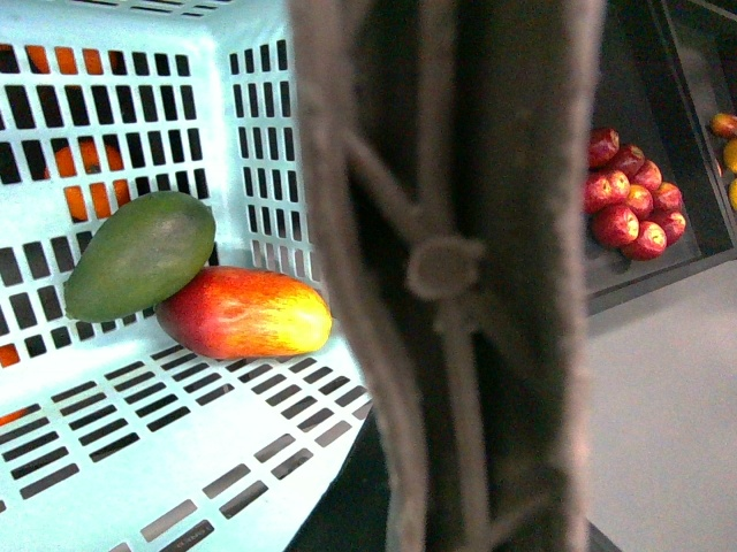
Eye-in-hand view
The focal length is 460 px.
* **basket in frame:** True.
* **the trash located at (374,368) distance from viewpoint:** Not in the image.
